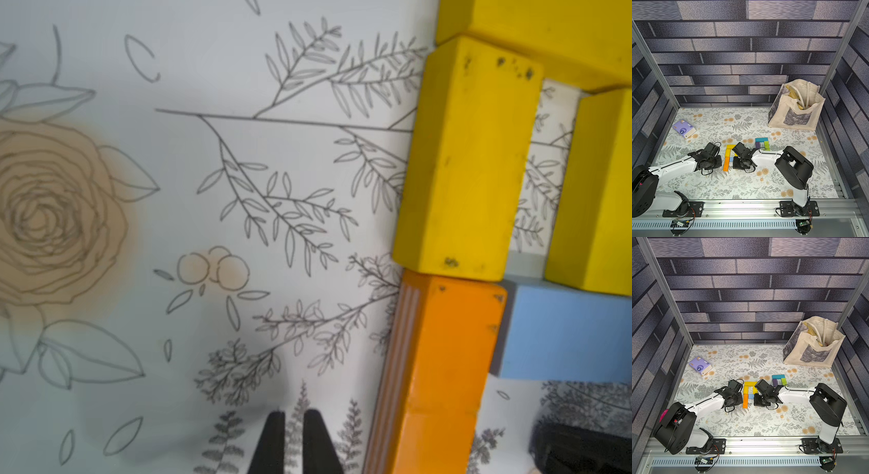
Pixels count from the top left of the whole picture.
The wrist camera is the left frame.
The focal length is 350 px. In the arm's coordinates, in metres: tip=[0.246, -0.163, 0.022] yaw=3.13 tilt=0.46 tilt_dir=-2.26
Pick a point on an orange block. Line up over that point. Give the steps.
Orange block: pixel (435, 394)
Where the gripper would land: (280, 407)
Gap right in the image ≈ 0.042 m
Gap up in the image ≈ 0.005 m
Image right, in the arm's axes = (cos(yaw), sin(yaw)) = (cos(3.13), sin(3.13)) = (-1.000, 0.012)
Image up, in the arm's axes = (-sin(yaw), cos(yaw)) = (-0.012, -1.000)
Move = gap right × image right + gap up × image up = 0.042 × (-1.000, 0.012) + 0.005 × (-0.012, -1.000) = (-0.042, -0.004) m
Target = tip + move = (0.246, -0.163) + (-0.042, -0.004) = (0.204, -0.167) m
Distance to move = √((-0.042)² + (-0.004)²) = 0.042 m
Lined up already (within 0.02 m)? 0.042 ≥ 0.02, so no
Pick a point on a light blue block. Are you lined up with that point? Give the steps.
Light blue block: pixel (570, 332)
Where the gripper would land: (280, 407)
Gap right in the image ≈ 0.092 m
Gap up in the image ≈ 0.017 m
Image right, in the arm's axes = (cos(yaw), sin(yaw)) = (cos(3.13), sin(3.13)) = (-1.000, 0.012)
Image up, in the arm's axes = (-sin(yaw), cos(yaw)) = (-0.012, -1.000)
Move = gap right × image right + gap up × image up = 0.092 × (-1.000, 0.012) + 0.017 × (-0.012, -1.000) = (-0.092, -0.016) m
Target = tip + move = (0.246, -0.163) + (-0.092, -0.016) = (0.154, -0.179) m
Distance to move = √((-0.092)² + (-0.016)²) = 0.093 m
Lined up (within 0.02 m)? 0.093 ≥ 0.02, so no
